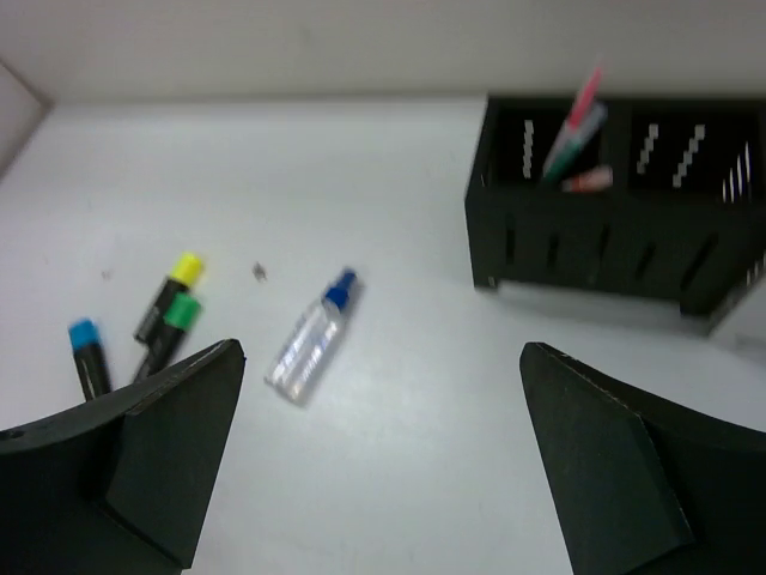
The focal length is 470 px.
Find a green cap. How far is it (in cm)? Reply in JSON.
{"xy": [184, 310], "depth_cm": 47.7}
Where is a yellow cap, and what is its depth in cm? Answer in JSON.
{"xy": [189, 266], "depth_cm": 50.6}
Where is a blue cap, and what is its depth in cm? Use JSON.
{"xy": [84, 334], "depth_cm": 49.1}
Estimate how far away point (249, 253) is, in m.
0.514
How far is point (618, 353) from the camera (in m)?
0.376
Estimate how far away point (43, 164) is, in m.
0.684
